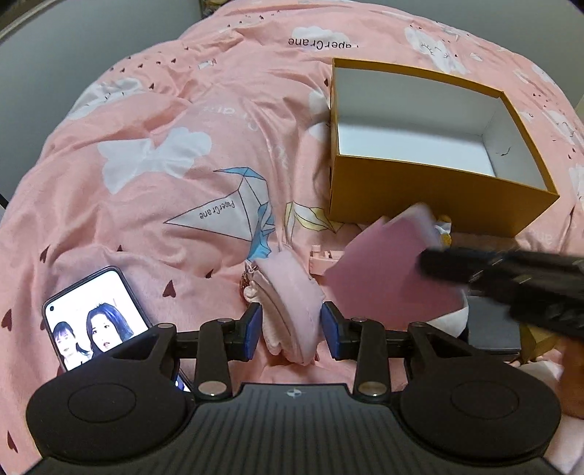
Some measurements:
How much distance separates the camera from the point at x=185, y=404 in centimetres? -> 5.3
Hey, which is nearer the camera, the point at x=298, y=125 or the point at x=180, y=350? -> point at x=180, y=350
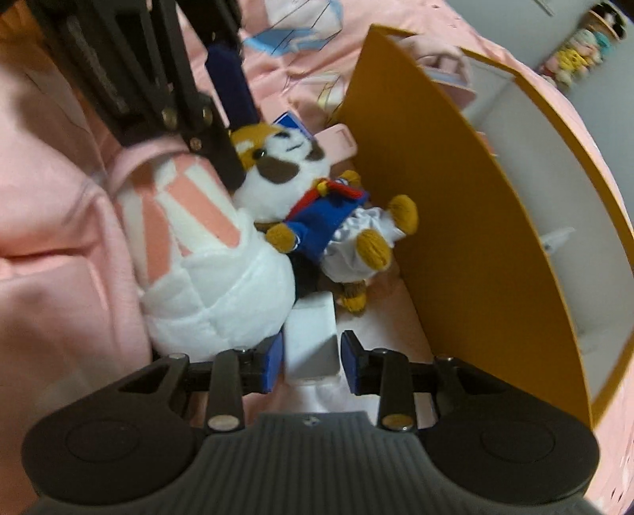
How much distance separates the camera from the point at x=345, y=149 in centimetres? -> 19.0
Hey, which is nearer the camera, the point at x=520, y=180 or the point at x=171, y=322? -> point at x=171, y=322
